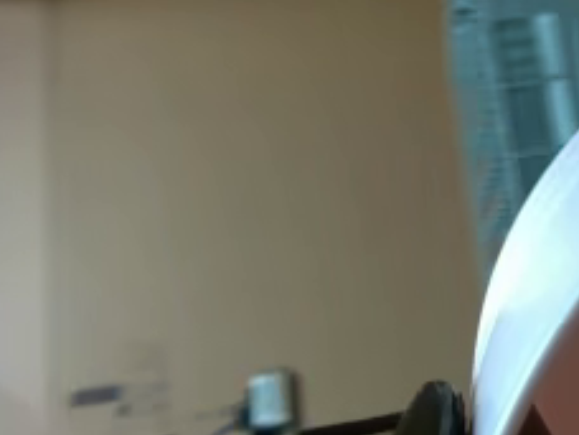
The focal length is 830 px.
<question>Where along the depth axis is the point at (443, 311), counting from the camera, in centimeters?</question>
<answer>106.4 cm</answer>
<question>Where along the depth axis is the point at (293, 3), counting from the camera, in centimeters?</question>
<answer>111.1 cm</answer>
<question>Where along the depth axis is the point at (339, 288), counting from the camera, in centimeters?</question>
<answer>108.0 cm</answer>
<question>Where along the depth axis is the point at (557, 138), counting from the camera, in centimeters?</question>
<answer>56.3 cm</answer>
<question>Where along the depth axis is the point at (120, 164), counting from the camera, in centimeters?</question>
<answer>112.0 cm</answer>
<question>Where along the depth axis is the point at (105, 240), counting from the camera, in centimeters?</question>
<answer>111.5 cm</answer>
